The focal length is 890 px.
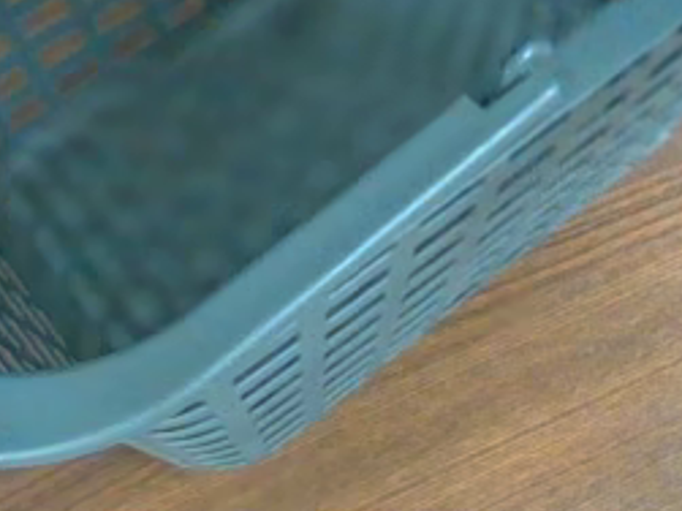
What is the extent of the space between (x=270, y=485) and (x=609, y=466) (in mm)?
173

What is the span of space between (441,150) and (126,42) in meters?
0.347

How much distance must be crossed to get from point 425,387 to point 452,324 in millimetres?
38

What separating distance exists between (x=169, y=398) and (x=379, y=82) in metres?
0.362

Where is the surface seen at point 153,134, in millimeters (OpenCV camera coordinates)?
(-105, -68, 505)

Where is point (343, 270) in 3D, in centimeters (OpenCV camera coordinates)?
(0.1, 0.3, 19.3)

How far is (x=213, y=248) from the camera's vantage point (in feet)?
1.550

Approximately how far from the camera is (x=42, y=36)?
1.511 feet

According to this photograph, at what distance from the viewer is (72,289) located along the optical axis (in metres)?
0.463

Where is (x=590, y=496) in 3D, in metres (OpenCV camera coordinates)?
(0.126, 0.121, 0.434)

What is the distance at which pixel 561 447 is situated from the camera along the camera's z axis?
0.446 meters

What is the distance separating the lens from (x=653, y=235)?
496mm

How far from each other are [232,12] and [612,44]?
35.7 centimetres

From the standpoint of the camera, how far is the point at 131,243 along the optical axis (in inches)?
18.69

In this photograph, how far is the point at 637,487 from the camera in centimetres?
43.5

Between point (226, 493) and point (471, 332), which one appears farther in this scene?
point (471, 332)

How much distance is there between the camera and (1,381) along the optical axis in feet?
0.603

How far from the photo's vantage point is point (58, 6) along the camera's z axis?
453mm

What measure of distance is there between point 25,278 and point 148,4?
162mm
